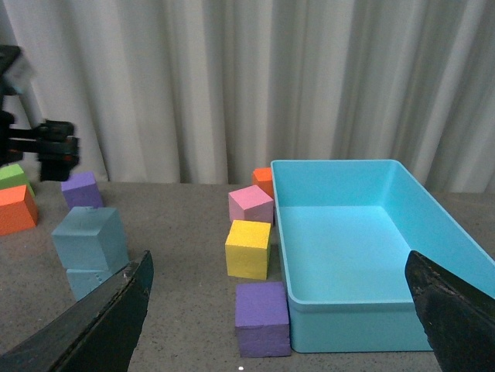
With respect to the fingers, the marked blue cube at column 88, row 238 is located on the left.
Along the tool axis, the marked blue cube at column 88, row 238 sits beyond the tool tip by 21.6 cm.
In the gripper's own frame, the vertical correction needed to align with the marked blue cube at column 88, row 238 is 16.7 cm down.
